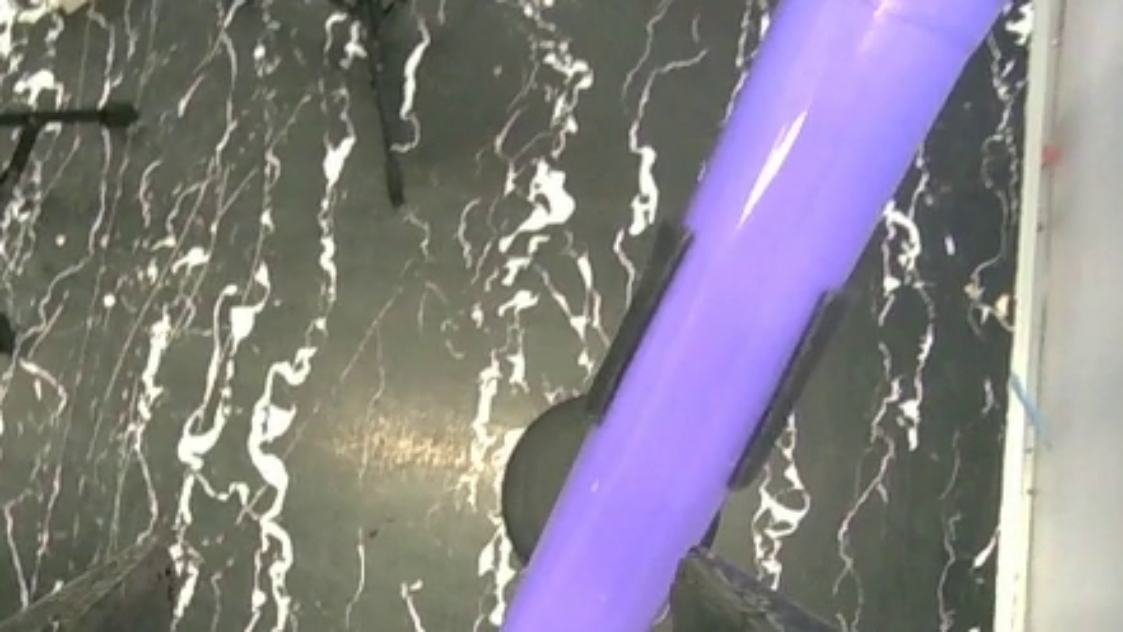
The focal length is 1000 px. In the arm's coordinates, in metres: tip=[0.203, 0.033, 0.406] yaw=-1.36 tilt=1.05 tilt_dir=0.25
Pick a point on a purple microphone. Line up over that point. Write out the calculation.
Purple microphone: pixel (808, 251)
Spot straight below the gripper: (483, 609)
Offset right in the picture ≈ 0.069 m
Offset up in the picture ≈ 0.060 m
Picture right, in the arm's axes = (cos(yaw), sin(yaw)) = (cos(-1.36), sin(-1.36)) = (0.209, -0.978)
Picture up, in the arm's axes = (-sin(yaw), cos(yaw)) = (0.978, 0.209)
Move = offset right × picture right + offset up × picture up = 0.069 × (0.209, -0.978) + 0.060 × (0.978, 0.209) = (0.073, -0.055) m
Goal = tip + move = (0.203, 0.033) + (0.073, -0.055) = (0.276, -0.022) m
Length of the move = √(0.073² + (-0.055)²) = 0.091 m
Lined up already (within 0.02 m)? 0.091 ≥ 0.02, so no
